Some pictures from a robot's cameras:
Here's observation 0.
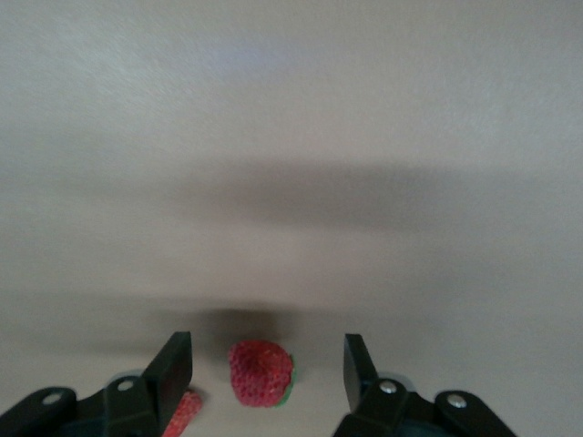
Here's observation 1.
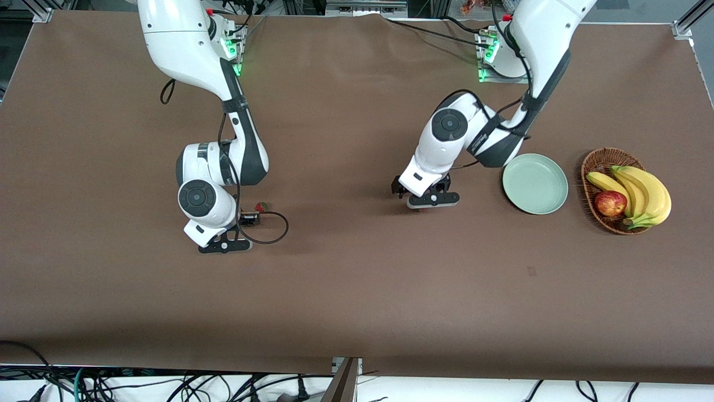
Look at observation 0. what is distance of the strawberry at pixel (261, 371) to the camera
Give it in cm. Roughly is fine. 17
